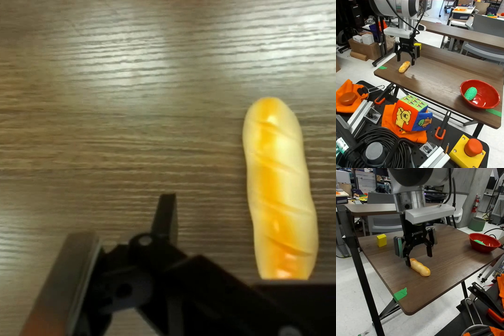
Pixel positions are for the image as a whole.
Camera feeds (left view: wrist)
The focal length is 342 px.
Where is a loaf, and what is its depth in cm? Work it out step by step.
Location: (279, 187)
Opposite edges: (247, 193), (309, 185)
Span in the image = √((309 − 247)² + (193 − 185)²) = 63 px
Physical span ≈ 3.5 cm
Depth = focal length × physical span / span in the image = 342 × 3.5 / 63 = 19.0 cm
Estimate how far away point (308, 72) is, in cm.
19.9
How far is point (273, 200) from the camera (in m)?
0.184
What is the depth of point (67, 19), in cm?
21.0
